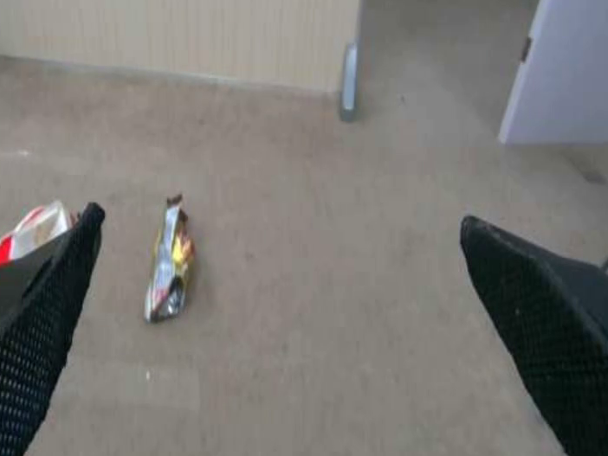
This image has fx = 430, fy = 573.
What is the maximum extent of the shiny wrapper? Tell me briefly. Answer: 18.1 cm or so.
Report the depth value at the carton. Tell me briefly. Answer: Maybe 64.0 cm.
What's the distance between the shiny wrapper and the carton? Answer in a sentence. Answer: It's about 22.7 cm.
Depth reading at the shiny wrapper? Tell me briefly. Answer: Around 67.0 cm.
